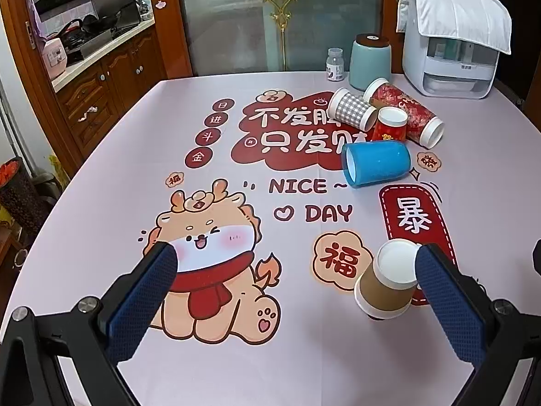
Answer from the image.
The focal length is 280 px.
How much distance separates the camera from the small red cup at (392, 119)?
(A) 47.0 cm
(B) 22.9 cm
A
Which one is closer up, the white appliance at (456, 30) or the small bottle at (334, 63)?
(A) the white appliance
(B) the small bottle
A
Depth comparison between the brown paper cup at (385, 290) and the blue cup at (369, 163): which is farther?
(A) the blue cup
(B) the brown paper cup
A
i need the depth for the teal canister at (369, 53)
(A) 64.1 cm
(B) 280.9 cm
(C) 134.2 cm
A
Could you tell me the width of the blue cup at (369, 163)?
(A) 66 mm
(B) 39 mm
A
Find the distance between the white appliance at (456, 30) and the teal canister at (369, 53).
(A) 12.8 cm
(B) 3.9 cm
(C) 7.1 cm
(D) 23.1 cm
D
